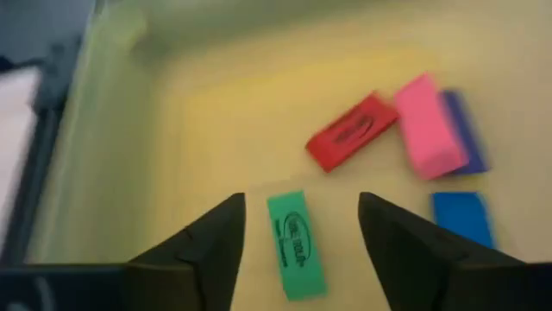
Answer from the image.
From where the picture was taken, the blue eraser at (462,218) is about 12.4 centimetres away.
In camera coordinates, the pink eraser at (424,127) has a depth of 13.7 centimetres.
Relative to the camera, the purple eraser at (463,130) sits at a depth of 13.7 centimetres.
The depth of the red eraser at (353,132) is 15.0 centimetres.
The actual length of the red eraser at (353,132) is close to 5.0 centimetres.
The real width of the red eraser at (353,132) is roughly 2.0 centimetres.
